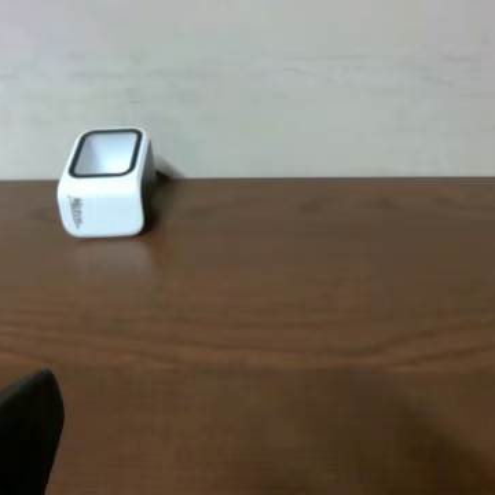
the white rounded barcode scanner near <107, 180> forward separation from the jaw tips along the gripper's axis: 14.2 inches
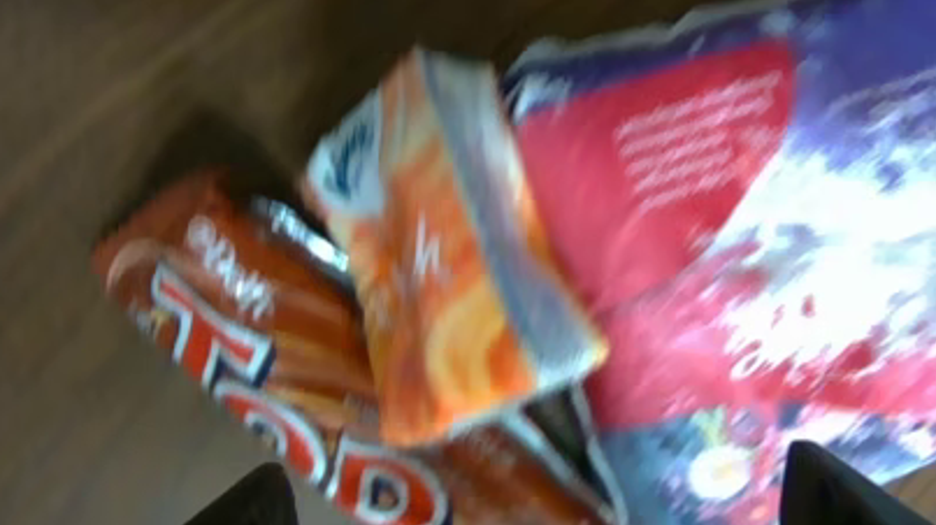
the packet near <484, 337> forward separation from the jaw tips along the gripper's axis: 2.2 inches
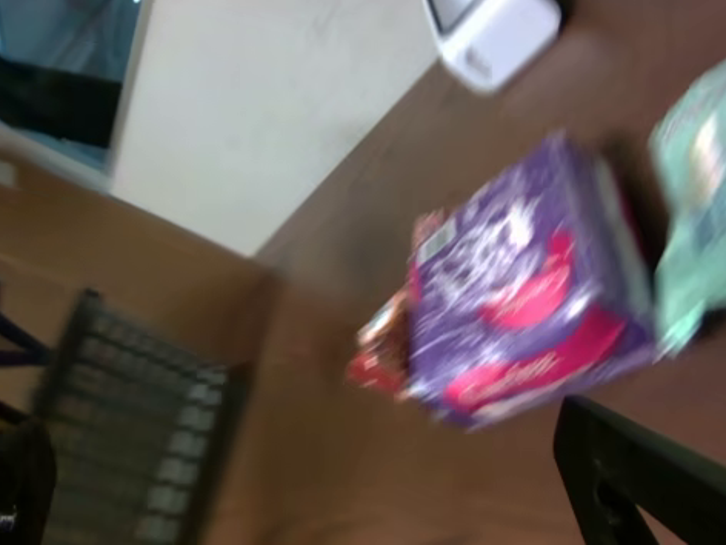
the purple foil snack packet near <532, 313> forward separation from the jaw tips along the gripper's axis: 4.7 inches
